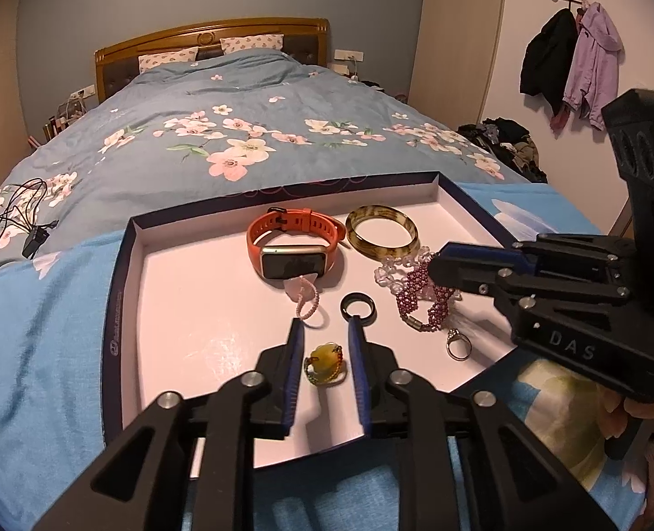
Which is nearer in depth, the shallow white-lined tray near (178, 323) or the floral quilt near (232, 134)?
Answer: The shallow white-lined tray.
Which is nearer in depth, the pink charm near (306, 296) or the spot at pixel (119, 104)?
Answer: The pink charm near (306, 296).
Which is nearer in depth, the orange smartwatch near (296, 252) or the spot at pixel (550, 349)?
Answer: The spot at pixel (550, 349).
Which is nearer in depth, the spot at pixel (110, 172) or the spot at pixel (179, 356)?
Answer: The spot at pixel (179, 356).
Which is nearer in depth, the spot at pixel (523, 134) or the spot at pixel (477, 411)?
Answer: The spot at pixel (477, 411).
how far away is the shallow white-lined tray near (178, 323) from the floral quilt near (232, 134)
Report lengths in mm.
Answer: Approximately 473 mm.
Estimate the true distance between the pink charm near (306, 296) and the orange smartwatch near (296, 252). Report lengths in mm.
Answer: Approximately 29 mm.
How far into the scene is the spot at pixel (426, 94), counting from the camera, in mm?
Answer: Approximately 1979 mm.
